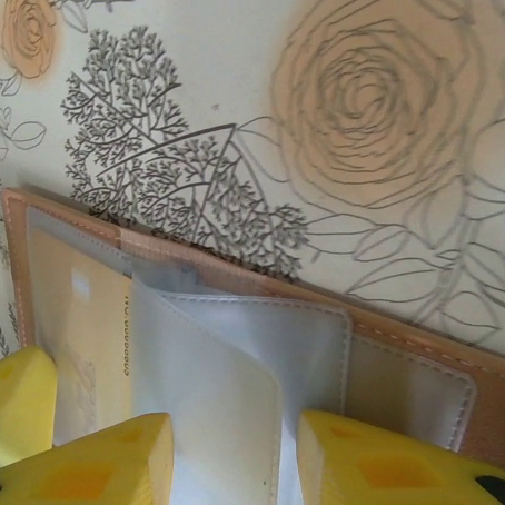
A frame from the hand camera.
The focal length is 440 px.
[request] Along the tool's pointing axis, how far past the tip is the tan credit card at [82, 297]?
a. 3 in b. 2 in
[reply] b.
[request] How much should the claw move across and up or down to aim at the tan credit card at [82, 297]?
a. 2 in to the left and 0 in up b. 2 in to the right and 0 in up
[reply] a.
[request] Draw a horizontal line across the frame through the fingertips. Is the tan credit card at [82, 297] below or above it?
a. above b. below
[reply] a.
